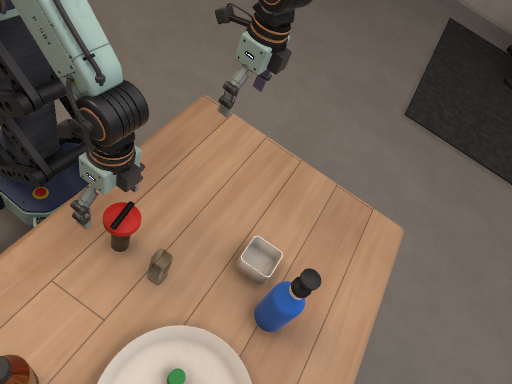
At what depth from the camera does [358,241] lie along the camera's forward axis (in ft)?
3.154

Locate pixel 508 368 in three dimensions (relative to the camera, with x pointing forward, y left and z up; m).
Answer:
(1.822, -1.226, -0.857)

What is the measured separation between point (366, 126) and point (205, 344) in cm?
220.1

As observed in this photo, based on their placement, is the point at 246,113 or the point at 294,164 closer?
the point at 294,164

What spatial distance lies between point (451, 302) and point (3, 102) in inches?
81.58

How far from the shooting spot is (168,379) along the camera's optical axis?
0.621m

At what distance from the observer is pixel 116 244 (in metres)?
0.721

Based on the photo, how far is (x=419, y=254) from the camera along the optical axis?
205.8 centimetres

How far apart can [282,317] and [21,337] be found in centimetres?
43.6

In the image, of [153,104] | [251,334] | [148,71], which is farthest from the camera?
[148,71]

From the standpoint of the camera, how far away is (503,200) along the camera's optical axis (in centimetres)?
260.3

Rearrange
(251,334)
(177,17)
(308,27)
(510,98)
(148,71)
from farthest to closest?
(510,98)
(308,27)
(177,17)
(148,71)
(251,334)

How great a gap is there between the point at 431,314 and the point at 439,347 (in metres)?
0.155

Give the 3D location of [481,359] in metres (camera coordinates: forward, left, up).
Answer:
(1.801, -1.082, -0.804)

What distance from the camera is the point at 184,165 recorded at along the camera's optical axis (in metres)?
0.919

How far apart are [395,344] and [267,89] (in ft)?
5.411

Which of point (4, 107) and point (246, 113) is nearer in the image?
point (4, 107)

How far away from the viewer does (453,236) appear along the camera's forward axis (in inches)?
87.77

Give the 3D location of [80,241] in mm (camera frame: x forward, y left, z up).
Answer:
(732, 342, -97)

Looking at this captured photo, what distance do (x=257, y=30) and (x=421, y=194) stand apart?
2.070m

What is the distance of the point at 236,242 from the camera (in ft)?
2.769

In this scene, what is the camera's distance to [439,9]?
14.253 feet

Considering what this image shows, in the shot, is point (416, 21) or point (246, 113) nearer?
point (246, 113)
